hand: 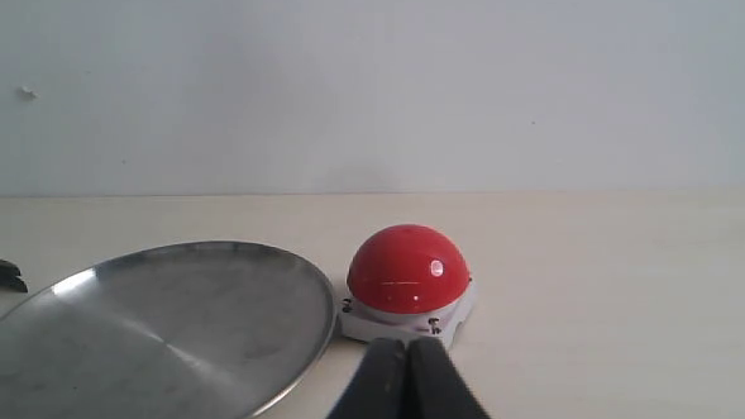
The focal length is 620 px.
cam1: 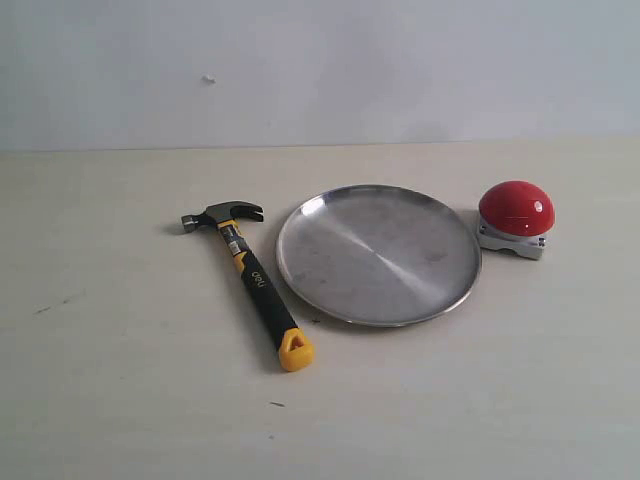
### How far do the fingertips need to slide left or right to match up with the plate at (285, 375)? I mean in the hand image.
7.8 centimetres left

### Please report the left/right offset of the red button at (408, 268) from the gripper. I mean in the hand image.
0.8 centimetres right

